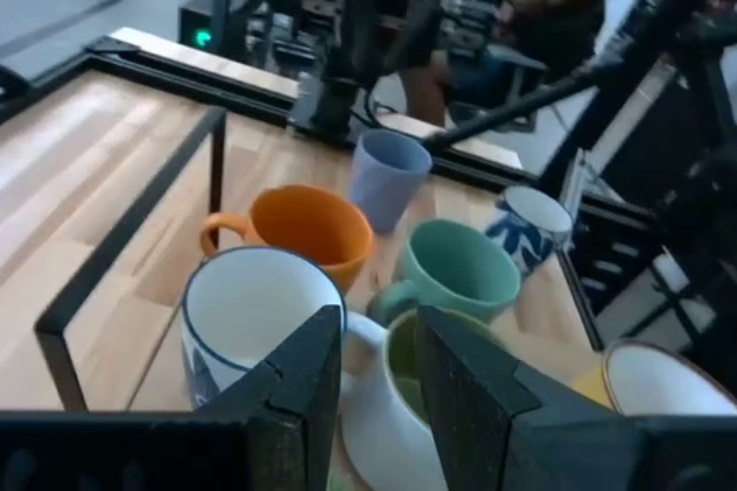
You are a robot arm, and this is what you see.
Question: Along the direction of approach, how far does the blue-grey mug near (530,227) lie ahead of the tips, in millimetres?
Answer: 349 mm

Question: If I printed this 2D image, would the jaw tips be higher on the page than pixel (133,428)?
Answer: yes

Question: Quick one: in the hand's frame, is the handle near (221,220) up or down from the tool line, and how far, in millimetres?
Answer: down: 29 mm

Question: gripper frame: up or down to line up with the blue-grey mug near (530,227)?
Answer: down

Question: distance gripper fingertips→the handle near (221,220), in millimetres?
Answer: 219 mm

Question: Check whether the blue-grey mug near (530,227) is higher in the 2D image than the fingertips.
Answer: yes

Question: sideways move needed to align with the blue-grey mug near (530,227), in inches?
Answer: right: 7.3 in

